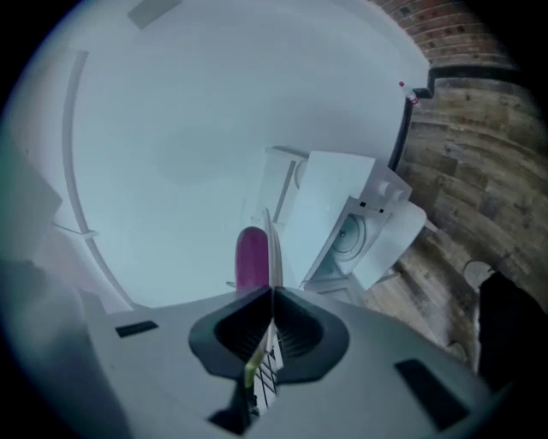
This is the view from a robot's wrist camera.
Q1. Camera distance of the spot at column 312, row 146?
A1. 19.9 in.

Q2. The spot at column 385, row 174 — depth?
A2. 9.1 in.

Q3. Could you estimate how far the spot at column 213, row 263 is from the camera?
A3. 29.1 in.

